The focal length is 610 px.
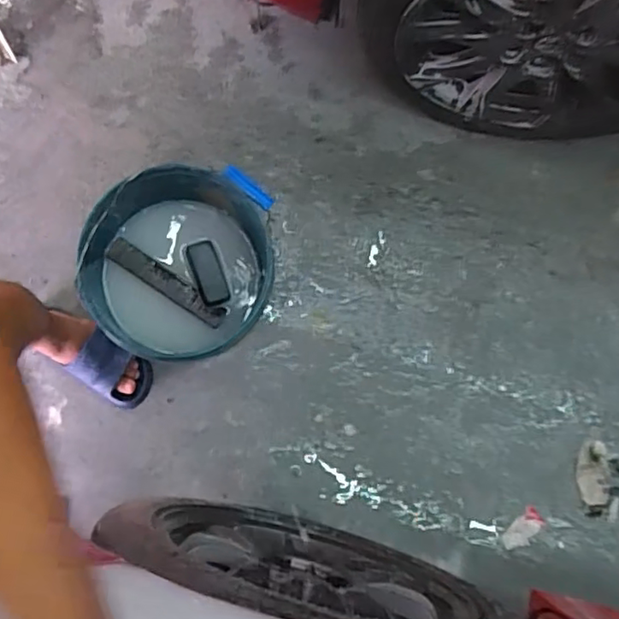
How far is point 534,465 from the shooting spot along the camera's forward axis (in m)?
1.251

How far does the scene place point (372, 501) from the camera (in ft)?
3.932

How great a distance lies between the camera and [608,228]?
1.381 m

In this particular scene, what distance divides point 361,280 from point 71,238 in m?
0.618

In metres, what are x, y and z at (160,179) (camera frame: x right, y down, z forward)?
(-0.252, -0.218, 0.974)

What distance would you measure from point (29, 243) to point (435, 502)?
3.181 ft

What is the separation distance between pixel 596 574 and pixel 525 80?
36.51 inches

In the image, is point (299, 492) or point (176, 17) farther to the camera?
point (176, 17)

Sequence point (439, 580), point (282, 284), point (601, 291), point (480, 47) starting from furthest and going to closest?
point (601, 291) → point (282, 284) → point (480, 47) → point (439, 580)

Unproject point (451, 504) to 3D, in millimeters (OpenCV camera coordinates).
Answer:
(245, 351, 1204)

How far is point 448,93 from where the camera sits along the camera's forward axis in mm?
1253

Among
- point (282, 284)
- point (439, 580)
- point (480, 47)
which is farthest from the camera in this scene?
point (282, 284)

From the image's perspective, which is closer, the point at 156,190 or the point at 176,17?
the point at 156,190

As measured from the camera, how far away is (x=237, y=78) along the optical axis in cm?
136.2

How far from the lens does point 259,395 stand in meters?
1.212

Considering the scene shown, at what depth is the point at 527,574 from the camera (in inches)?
49.10

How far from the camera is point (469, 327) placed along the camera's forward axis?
4.299 feet

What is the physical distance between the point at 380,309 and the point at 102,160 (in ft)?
2.252

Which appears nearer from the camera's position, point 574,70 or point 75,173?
point 574,70

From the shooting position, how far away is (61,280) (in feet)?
4.023

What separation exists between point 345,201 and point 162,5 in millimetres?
679

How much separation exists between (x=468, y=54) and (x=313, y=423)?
29.01 inches

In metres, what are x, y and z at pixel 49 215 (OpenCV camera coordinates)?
(-0.582, -0.211, 1.266)
